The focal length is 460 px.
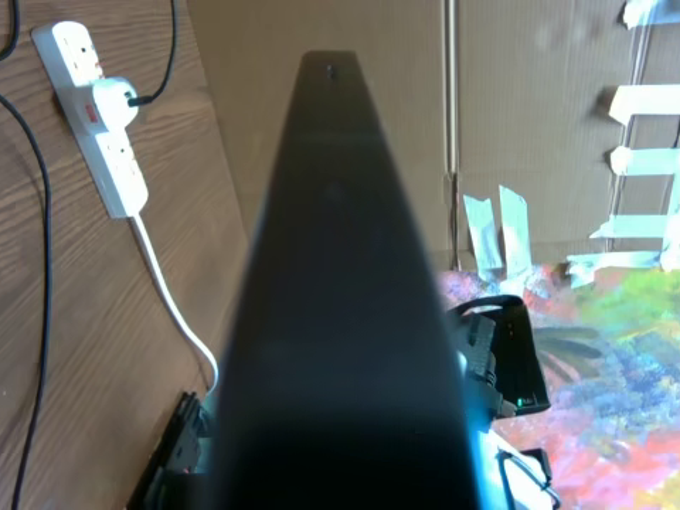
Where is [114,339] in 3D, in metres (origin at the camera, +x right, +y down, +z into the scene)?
(-0.261, 0.097, 0.525)

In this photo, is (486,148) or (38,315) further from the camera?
(486,148)

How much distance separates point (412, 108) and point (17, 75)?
61.2 centimetres

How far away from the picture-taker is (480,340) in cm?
25.0

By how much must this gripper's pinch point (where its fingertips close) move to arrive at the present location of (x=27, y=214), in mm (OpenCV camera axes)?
(-284, -71, 319)

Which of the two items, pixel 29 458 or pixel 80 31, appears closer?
pixel 29 458

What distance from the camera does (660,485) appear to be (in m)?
1.33

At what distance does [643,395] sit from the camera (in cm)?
116.9

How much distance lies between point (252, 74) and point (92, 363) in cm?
57.4

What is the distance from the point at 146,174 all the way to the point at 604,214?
84.6 cm

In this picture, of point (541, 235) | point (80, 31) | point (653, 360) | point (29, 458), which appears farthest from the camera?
point (653, 360)

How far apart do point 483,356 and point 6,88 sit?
1.481 feet

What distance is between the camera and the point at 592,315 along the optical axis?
3.455 feet

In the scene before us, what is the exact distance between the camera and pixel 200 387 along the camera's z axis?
2.385ft

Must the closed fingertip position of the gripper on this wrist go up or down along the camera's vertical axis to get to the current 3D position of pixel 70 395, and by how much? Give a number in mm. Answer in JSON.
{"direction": "down", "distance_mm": 107}

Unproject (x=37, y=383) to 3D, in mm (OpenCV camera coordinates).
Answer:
(-275, 117, 411)

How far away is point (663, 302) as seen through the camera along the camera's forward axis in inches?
40.10

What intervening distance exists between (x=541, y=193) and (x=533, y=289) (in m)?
0.23

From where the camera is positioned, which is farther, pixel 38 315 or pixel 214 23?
pixel 214 23

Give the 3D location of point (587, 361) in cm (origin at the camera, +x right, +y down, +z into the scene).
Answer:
(60.4, 26.2, 112.6)

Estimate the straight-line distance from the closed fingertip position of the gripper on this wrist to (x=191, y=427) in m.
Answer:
0.64

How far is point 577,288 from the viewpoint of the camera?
1.02 meters

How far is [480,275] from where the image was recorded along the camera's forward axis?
1.01m

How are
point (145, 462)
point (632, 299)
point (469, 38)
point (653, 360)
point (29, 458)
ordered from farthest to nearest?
point (653, 360), point (632, 299), point (469, 38), point (145, 462), point (29, 458)

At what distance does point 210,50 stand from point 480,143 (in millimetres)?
523

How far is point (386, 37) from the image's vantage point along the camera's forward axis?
0.78 m

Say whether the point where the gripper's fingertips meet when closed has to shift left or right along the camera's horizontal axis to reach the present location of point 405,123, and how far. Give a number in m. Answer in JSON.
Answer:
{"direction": "right", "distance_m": 0.124}
